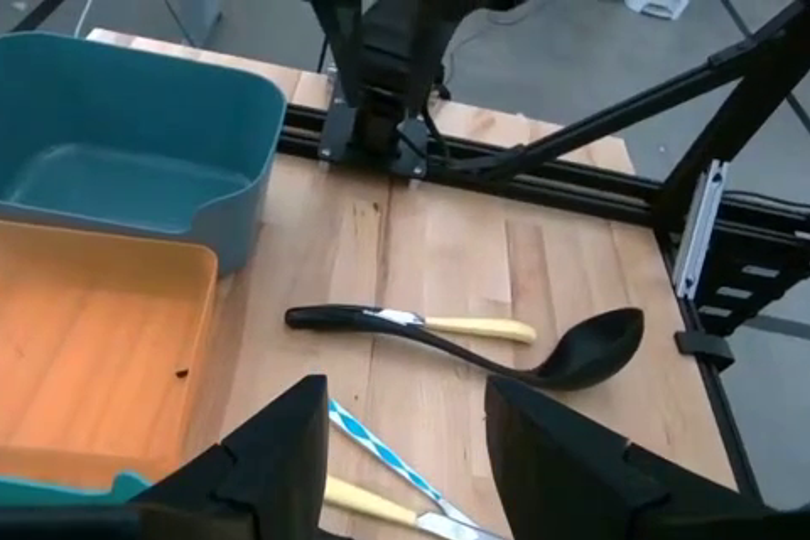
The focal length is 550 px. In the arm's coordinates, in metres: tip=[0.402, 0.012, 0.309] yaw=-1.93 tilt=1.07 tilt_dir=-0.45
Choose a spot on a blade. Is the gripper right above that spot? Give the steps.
Blade: at (468, 537)
Going straight down, the gripper lands: below the image
Error right in the image ≈ 0.121 m
Error up in the image ≈ 0.081 m
Image right, in the arm's axes = (cos(yaw), sin(yaw)) = (cos(-1.93), sin(-1.93)) = (-0.352, -0.936)
Image up, in the arm's axes = (-sin(yaw), cos(yaw)) = (0.936, -0.352)
Move = error right × image right + error up × image up = 0.121 × (-0.352, -0.936) + 0.081 × (0.936, -0.352) = (0.033, -0.142) m
Goal = tip + move = (0.402, 0.012) + (0.033, -0.142) = (0.435, -0.130) m
Length of the move = √(0.033² + (-0.142)²) = 0.146 m
Lined up (within 0.02 m)? 0.146 ≥ 0.02, so no
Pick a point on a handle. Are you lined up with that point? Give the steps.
Handle: at (345, 495)
Going straight down, the gripper lands: below the image
Error right in the image ≈ 0.027 m
Error up in the image ≈ 0.104 m
Image right, in the arm's axes = (cos(yaw), sin(yaw)) = (cos(-1.93), sin(-1.93)) = (-0.352, -0.936)
Image up, in the arm's axes = (-sin(yaw), cos(yaw)) = (0.936, -0.352)
Move = error right × image right + error up × image up = 0.027 × (-0.352, -0.936) + 0.104 × (0.936, -0.352) = (0.088, -0.062) m
Goal = tip + move = (0.402, 0.012) + (0.088, -0.062) = (0.490, -0.050) m
Length of the move = √(0.088² + (-0.062)²) = 0.108 m
Lined up (within 0.02 m)? 0.108 ≥ 0.02, so no
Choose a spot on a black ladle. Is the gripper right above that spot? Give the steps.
Black ladle: at (596, 348)
Going straight down, the gripper lands: below the image
Error right in the image ≈ 0.244 m
Error up in the image ≈ 0.233 m
Image right, in the arm's axes = (cos(yaw), sin(yaw)) = (cos(-1.93), sin(-1.93)) = (-0.352, -0.936)
Image up, in the arm's axes = (-sin(yaw), cos(yaw)) = (0.936, -0.352)
Move = error right × image right + error up × image up = 0.244 × (-0.352, -0.936) + 0.233 × (0.936, -0.352) = (0.132, -0.310) m
Goal = tip + move = (0.402, 0.012) + (0.132, -0.310) = (0.534, -0.298) m
Length of the move = √(0.132² + (-0.310)²) = 0.337 m
Lined up (within 0.02 m)? 0.337 ≥ 0.02, so no
